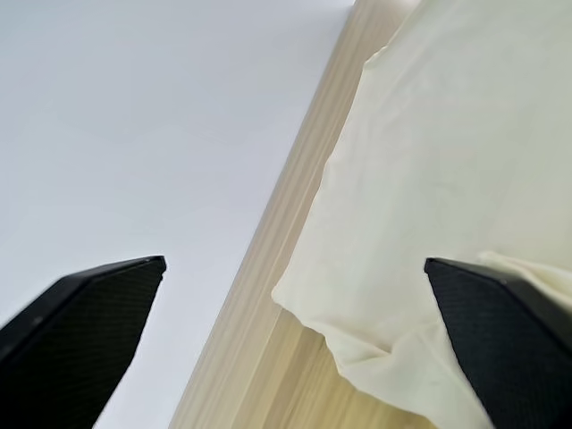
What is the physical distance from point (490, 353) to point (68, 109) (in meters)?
0.694

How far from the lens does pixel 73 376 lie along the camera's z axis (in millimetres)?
57

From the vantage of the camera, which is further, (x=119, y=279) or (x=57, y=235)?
(x=57, y=235)

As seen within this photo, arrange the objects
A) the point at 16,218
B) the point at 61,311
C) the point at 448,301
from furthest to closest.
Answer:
the point at 16,218, the point at 448,301, the point at 61,311

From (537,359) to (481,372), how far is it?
0.80 inches

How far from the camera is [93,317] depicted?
62mm

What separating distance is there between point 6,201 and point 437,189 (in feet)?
2.241

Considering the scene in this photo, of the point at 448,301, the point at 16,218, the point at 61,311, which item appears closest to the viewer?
the point at 61,311

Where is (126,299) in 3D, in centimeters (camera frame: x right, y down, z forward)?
(-4.5, 1.9, 7.4)

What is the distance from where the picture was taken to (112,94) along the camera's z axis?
53.8 centimetres

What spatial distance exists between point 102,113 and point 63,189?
0.164 meters

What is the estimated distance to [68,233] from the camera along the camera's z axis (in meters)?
0.513

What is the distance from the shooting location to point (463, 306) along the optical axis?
3.00 inches

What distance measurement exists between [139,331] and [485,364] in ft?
0.312

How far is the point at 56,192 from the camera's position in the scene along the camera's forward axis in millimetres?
506

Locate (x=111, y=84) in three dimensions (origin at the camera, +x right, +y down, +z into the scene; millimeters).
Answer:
(-355, -290, 537)

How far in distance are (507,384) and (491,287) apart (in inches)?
0.85

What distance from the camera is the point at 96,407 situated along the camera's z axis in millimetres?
63

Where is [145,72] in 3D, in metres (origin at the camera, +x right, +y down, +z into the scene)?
(-0.299, -0.325, 0.558)

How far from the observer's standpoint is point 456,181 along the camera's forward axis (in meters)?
0.191

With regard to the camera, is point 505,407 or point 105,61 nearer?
point 505,407

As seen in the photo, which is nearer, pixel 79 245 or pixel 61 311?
pixel 61 311

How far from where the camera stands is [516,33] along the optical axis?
0.617ft
